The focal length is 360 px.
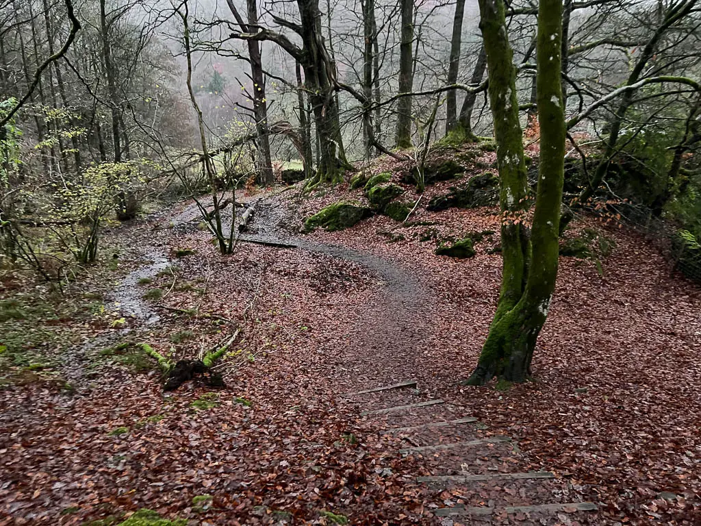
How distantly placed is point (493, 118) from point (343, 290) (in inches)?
258

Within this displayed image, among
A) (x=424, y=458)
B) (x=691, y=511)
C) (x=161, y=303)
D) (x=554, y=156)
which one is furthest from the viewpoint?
(x=161, y=303)

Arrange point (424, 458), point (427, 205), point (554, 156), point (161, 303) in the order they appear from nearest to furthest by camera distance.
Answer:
point (424, 458), point (554, 156), point (161, 303), point (427, 205)

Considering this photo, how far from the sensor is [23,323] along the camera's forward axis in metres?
6.39

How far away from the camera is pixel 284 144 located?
2744cm

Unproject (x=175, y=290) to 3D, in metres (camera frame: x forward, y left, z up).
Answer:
(9.45, 4.65, -0.74)

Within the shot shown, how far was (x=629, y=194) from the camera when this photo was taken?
39.2 ft

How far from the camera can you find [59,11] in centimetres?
1277

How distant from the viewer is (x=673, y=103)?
940 cm

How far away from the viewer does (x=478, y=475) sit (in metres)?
3.71

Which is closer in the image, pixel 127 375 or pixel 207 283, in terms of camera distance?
pixel 127 375

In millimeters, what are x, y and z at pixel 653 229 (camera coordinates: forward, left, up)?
(11047, -9408, 1031)

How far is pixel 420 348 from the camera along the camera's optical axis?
25.0ft

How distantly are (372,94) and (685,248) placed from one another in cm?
1428

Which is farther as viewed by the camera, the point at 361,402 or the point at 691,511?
the point at 361,402

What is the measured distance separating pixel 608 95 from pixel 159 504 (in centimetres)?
742

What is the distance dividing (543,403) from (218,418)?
15.1 feet

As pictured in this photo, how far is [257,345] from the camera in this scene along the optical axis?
744cm

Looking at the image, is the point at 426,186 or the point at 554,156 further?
the point at 426,186

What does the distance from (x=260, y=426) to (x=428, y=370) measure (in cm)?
333

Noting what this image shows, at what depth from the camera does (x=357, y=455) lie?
162 inches

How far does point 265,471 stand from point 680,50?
14.5m

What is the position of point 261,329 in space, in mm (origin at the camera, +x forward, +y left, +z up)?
(8141, 2029, -1512)
